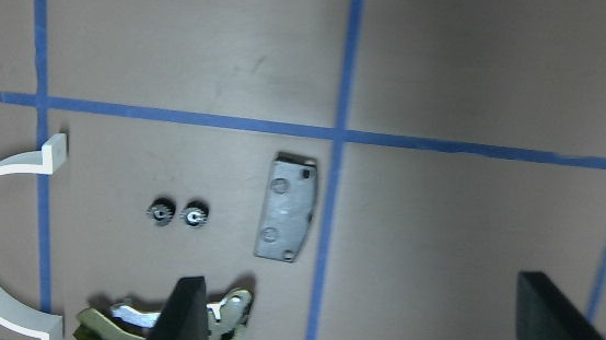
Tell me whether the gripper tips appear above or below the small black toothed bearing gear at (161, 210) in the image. below
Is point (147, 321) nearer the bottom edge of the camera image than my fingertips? yes
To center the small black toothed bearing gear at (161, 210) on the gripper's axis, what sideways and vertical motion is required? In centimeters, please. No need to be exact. left 15 cm; down 6 cm
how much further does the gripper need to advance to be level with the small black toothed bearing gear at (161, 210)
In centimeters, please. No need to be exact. about 26 cm
